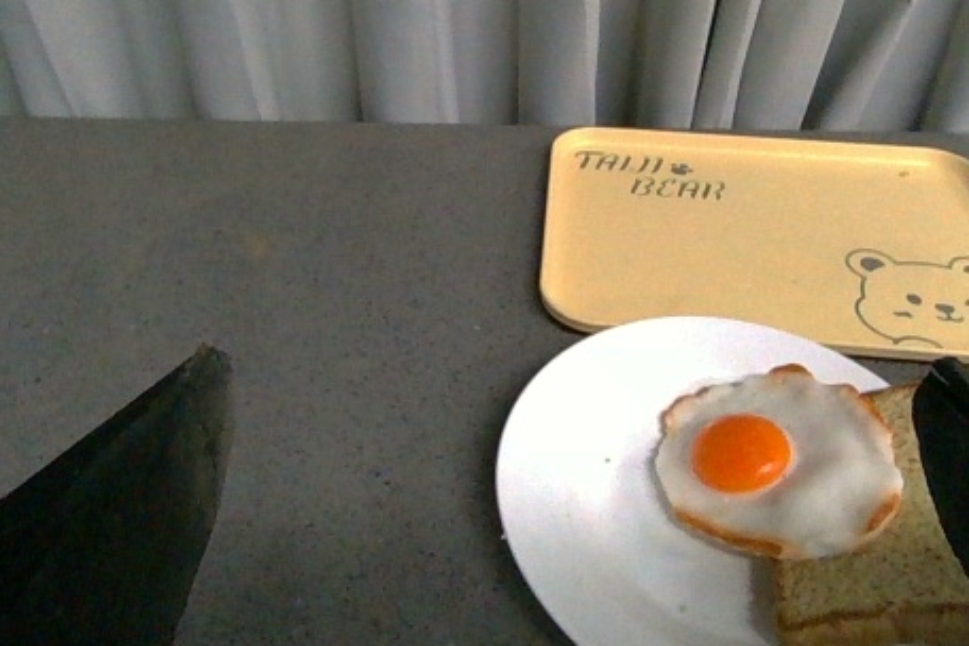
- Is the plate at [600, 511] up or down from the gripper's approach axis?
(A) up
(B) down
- B
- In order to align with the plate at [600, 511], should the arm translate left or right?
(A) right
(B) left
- A
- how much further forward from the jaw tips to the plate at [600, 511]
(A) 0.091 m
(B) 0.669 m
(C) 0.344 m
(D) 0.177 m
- D
